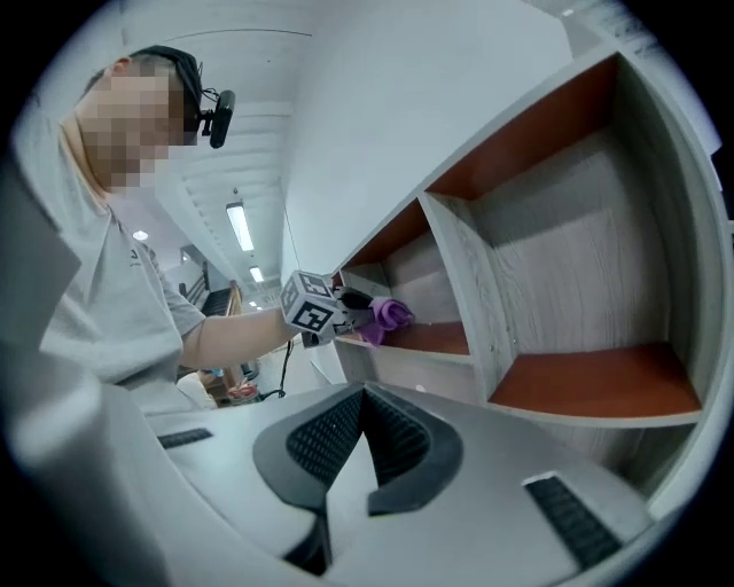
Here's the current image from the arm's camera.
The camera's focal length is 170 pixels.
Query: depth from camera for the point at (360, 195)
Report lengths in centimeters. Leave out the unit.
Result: 51.5
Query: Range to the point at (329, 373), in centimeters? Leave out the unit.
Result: 167.8
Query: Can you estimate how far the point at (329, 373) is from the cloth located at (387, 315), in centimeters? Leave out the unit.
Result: 160.5
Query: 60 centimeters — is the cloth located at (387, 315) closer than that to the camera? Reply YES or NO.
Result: YES
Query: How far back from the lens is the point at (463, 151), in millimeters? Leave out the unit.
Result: 123
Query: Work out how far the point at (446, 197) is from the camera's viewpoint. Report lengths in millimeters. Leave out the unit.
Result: 197
